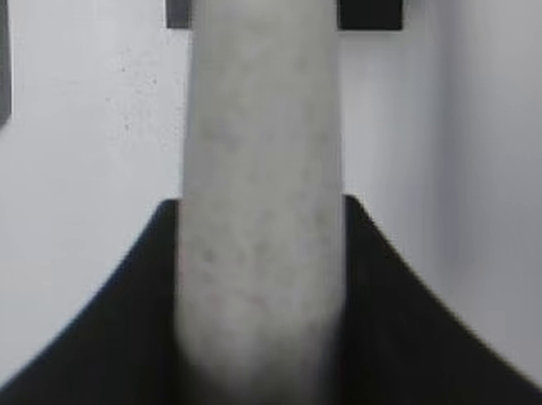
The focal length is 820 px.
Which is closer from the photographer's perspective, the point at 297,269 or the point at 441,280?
the point at 297,269

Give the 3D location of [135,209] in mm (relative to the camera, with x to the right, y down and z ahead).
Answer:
(-47, 2, 287)

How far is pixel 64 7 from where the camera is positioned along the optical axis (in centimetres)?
27.1

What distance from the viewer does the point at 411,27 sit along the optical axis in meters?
0.267

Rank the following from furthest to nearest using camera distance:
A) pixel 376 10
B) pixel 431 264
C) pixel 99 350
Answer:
pixel 431 264
pixel 376 10
pixel 99 350

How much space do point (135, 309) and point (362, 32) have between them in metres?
0.195

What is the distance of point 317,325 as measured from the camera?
0.297ft

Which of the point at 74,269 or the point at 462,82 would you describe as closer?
the point at 462,82

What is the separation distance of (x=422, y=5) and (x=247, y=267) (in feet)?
0.650

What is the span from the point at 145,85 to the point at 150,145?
0.021m

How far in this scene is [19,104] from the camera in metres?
0.280

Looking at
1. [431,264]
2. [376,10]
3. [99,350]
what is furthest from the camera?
[431,264]

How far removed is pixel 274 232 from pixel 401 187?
0.649 feet

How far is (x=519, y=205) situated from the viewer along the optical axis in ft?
0.922

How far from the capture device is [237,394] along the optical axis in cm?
8.9

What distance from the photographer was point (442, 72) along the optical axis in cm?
27.1

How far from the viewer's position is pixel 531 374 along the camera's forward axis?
29.6cm

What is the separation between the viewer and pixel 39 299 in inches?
11.68

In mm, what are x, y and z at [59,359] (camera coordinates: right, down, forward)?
(-20, 15, 82)

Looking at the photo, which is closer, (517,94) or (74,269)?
(517,94)

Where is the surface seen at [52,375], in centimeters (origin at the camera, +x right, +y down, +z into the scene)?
(-2.0, 1.6, 7.8)

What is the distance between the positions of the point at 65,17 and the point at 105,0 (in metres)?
0.015
